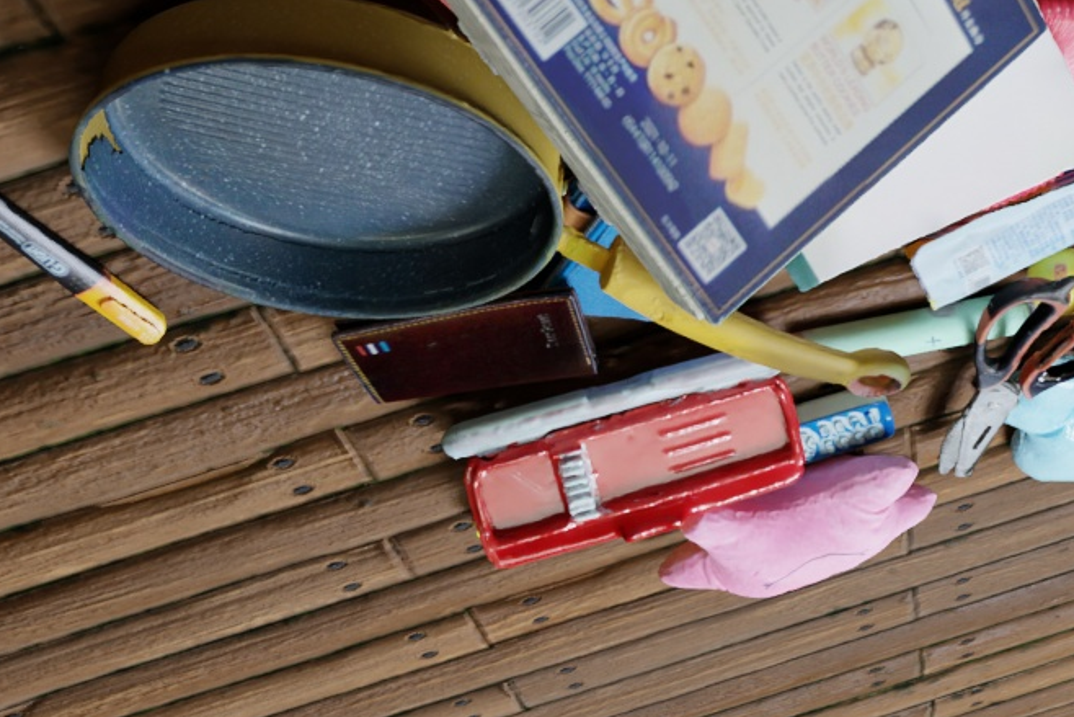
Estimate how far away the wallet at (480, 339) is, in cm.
77.2
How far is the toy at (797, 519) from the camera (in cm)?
99.1
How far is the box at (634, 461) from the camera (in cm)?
86.5
